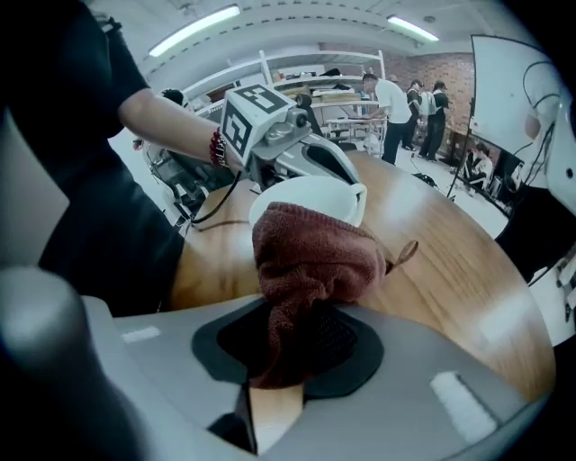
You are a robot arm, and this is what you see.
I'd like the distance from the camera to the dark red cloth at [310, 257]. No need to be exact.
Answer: 94mm
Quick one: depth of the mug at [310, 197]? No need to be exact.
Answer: 136mm
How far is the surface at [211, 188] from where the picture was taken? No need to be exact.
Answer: 833mm
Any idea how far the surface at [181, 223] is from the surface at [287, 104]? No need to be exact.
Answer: 2659mm
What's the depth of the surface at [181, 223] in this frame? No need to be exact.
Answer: 2005mm
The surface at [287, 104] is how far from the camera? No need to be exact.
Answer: 139mm
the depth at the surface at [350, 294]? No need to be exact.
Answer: 95mm
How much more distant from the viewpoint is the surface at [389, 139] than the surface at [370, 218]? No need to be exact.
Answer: 1173mm
